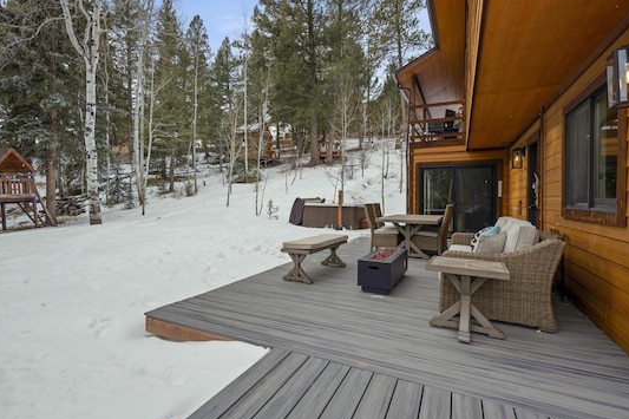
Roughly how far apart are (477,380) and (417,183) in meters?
6.76

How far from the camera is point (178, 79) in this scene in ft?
55.0

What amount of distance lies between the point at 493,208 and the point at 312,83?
12.4 meters

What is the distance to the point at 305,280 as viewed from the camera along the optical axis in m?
4.02

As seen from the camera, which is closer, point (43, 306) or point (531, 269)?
point (531, 269)

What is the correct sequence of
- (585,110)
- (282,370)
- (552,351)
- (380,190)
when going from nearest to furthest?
(282,370) < (552,351) < (585,110) < (380,190)

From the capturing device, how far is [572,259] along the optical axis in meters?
3.42

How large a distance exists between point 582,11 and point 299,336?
306 centimetres

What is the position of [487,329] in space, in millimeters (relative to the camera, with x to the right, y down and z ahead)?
(1372, 953, 2645)

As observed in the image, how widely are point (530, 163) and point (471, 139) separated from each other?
136cm

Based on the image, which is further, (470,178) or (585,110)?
(470,178)

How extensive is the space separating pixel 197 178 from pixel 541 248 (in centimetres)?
1956

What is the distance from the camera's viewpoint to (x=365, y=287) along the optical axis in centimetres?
371

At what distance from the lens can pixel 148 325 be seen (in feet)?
9.35

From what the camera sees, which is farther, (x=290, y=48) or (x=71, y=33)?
(x=290, y=48)

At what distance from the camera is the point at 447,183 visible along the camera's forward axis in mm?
8008

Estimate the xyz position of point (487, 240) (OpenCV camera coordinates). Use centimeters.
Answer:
(179, 31, 341)

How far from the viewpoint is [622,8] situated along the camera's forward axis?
7.13 ft

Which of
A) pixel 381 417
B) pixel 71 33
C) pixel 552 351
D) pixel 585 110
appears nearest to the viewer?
pixel 381 417

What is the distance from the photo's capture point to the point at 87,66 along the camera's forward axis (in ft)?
26.7

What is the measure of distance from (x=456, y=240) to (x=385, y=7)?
1424 cm

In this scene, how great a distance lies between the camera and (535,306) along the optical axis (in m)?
2.75

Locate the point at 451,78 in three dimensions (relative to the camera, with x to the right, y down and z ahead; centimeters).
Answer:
(349, -339, 813)
